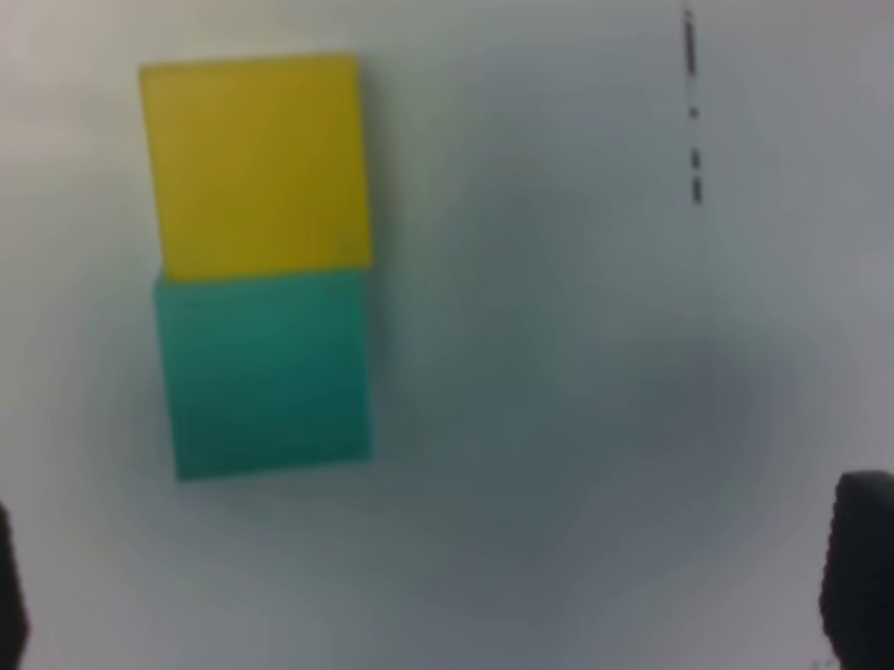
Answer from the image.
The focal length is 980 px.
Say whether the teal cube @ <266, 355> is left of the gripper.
yes
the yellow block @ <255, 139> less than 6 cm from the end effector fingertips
no
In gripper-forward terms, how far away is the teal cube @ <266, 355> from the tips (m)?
~0.080 m
